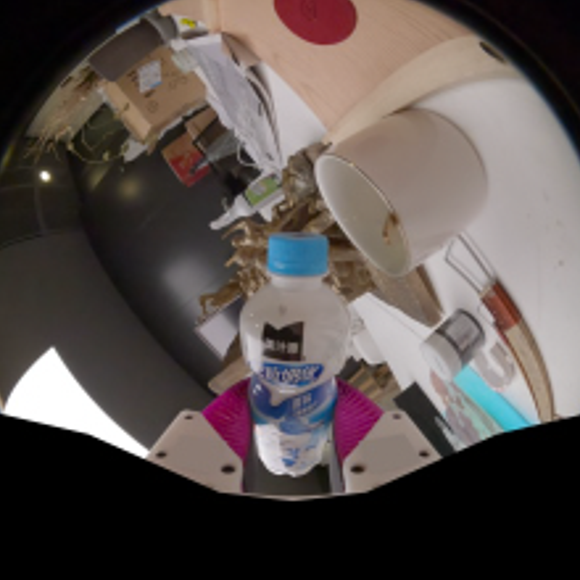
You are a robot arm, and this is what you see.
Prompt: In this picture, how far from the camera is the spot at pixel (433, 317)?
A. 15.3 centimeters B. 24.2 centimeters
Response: B

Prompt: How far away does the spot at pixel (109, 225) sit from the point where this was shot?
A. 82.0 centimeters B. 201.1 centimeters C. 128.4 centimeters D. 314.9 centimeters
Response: B

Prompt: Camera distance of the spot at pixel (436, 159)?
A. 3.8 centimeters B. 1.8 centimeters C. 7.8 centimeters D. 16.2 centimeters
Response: C

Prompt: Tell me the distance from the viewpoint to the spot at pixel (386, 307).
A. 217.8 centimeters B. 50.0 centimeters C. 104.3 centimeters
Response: B

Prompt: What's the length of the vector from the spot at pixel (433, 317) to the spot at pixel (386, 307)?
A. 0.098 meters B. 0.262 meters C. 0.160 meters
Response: B

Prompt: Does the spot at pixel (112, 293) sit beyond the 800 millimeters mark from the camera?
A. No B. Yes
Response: B

